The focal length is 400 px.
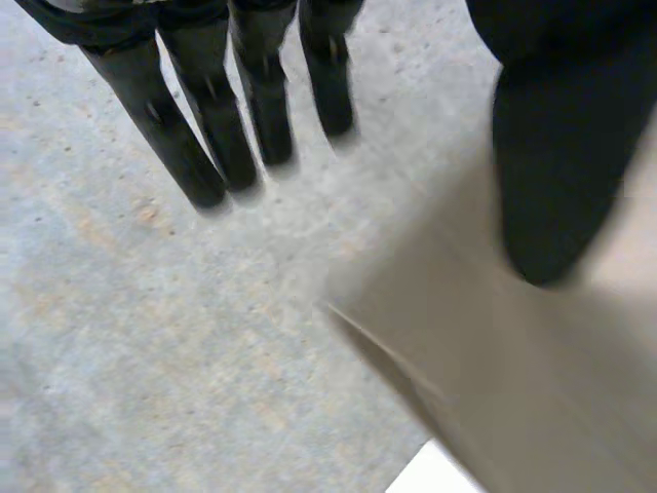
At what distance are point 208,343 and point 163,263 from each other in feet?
0.331

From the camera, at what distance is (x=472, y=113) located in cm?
51.2

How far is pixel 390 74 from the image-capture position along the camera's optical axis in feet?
1.648

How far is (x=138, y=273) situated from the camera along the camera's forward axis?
43.5 cm

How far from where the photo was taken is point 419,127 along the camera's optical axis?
0.500 meters

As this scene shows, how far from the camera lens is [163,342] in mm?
433

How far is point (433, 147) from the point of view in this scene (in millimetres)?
500

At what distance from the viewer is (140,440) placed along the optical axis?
0.420 meters

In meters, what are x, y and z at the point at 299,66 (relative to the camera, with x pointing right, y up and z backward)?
(-0.037, 0.223, -0.487)

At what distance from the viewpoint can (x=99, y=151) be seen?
44.0 cm

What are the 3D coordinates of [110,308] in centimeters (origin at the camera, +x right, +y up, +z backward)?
(-23.4, -6.3, -42.7)

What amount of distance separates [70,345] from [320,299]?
0.881ft

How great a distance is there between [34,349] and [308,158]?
35.7 cm

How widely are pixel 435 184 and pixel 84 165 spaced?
15.85 inches

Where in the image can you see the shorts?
(534, 412)
